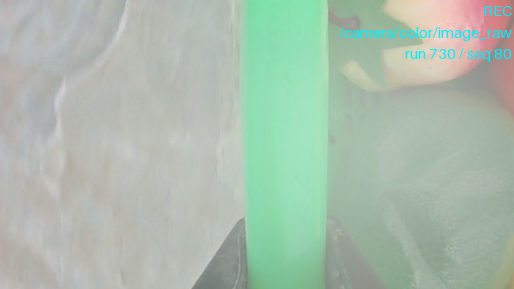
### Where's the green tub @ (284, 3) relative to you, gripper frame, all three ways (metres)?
left by 0.001 m, up by 0.056 m and forward by 0.002 m

